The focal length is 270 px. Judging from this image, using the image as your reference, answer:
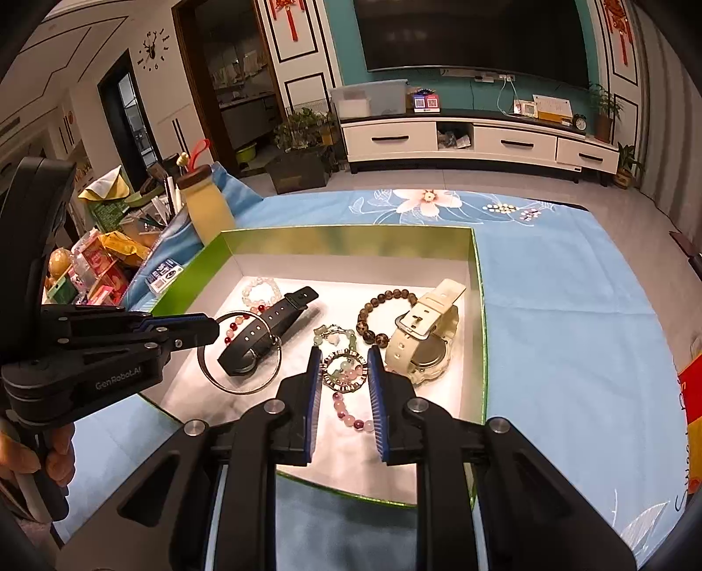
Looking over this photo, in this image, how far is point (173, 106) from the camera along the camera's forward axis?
1.818 meters

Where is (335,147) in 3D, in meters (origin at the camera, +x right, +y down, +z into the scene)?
(-0.085, -0.996, 1.771)

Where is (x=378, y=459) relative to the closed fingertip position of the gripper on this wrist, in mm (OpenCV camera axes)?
(20, 80, 25)

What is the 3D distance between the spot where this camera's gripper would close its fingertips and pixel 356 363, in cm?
9.2

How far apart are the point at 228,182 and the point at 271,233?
10.74 inches

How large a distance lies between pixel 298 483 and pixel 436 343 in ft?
0.479

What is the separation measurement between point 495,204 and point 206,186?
0.451 metres

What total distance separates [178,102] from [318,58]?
1.489m

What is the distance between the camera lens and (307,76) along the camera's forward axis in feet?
5.055

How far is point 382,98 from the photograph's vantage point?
1.366 m

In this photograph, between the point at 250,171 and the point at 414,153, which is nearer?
the point at 414,153

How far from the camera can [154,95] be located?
172.8 cm

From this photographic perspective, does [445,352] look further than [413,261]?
No

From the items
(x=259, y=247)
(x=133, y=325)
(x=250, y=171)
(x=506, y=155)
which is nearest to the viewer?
(x=133, y=325)

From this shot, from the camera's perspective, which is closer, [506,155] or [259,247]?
[259,247]

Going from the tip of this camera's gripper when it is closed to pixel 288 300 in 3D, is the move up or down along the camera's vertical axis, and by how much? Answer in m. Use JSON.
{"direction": "up", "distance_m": 0.024}

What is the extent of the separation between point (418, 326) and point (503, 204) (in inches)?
12.60

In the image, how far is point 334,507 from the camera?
5.28 inches

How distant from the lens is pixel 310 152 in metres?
1.602

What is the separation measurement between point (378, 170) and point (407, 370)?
1.804 metres

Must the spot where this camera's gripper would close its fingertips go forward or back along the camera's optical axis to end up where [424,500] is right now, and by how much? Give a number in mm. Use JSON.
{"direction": "back", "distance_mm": 84}

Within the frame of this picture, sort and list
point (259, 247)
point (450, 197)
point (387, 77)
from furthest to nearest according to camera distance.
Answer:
point (387, 77) → point (450, 197) → point (259, 247)

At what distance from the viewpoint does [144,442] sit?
177 millimetres

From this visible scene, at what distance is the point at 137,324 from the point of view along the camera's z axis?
13.2 cm

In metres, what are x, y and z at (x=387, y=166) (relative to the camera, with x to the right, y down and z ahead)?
(0.272, -0.810, 1.705)

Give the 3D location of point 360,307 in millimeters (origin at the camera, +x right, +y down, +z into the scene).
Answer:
(13, 21, 262)

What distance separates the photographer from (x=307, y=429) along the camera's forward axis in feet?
0.233
